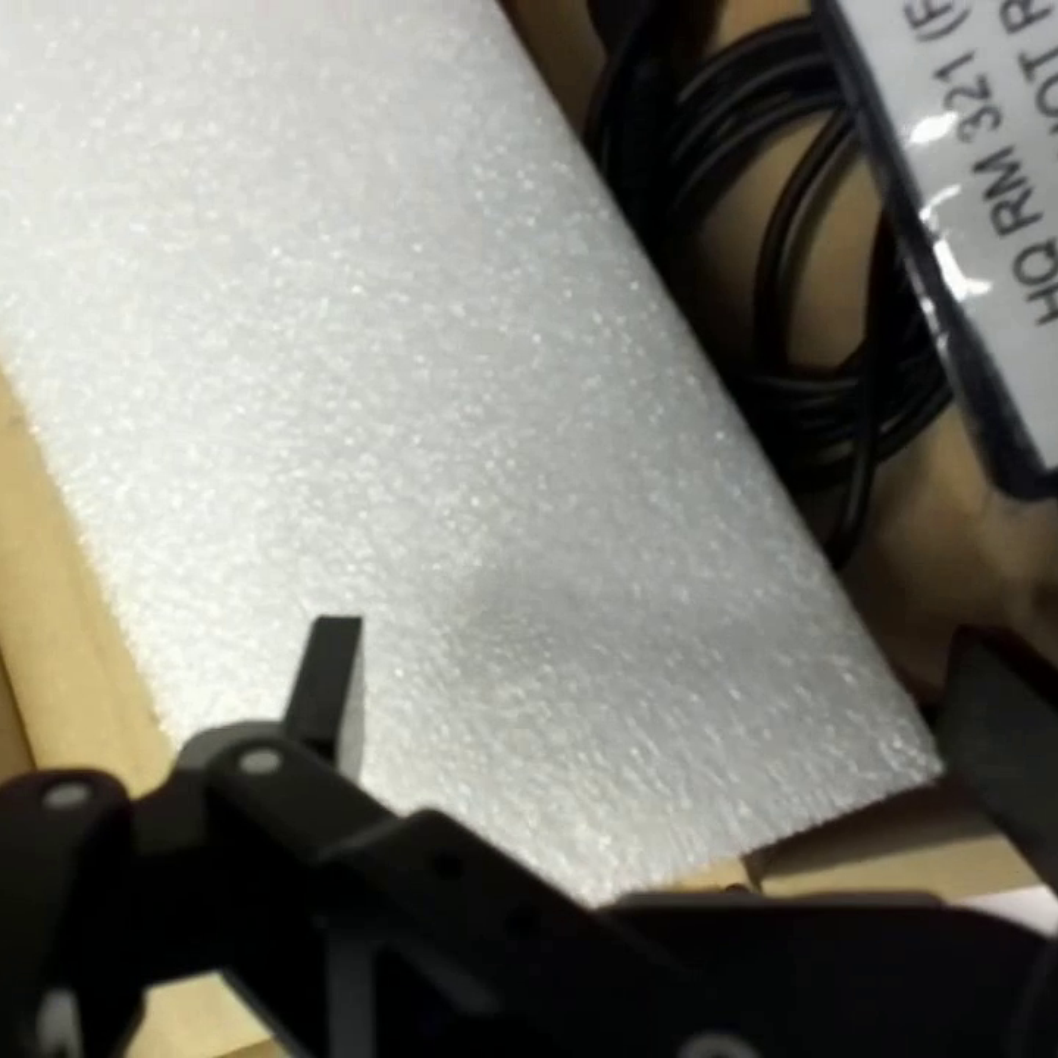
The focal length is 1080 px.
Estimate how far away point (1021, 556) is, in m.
0.18
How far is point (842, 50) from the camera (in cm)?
15.0
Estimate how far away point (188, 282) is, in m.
0.19
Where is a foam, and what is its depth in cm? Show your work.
Location: (366, 387)
Opposite edges: (92, 567), (633, 246)
Size in the image = sqrt((633 - 92)**2 + (567 - 246)**2) = 629 px
True size ~ 10.8 cm
Depth = focal length * true size / size in the image = 1080 * 10.8 / 629 = 18.5 cm
